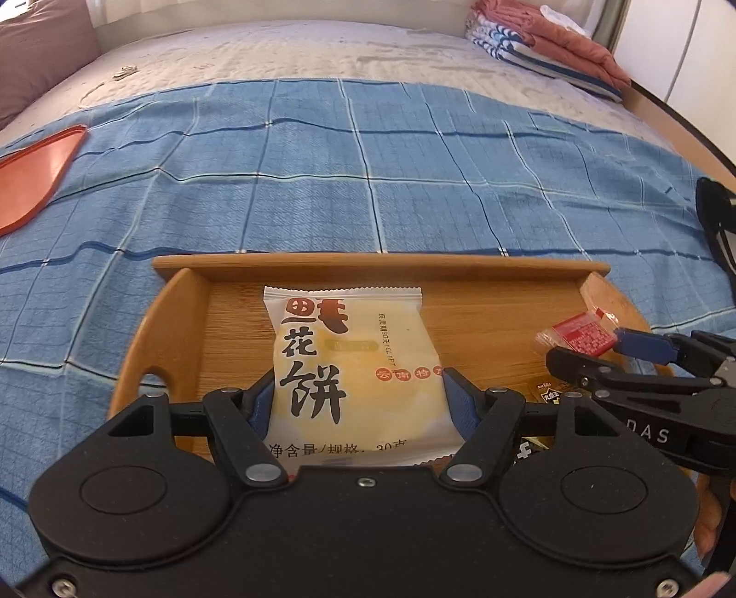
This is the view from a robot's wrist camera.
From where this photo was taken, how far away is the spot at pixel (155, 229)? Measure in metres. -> ~0.24 metres
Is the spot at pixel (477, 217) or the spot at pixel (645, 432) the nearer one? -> The spot at pixel (645, 432)
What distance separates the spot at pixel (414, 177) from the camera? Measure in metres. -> ~0.33 metres
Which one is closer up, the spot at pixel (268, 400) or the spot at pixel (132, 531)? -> The spot at pixel (132, 531)
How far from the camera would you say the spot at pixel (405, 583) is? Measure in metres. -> ~0.03 metres
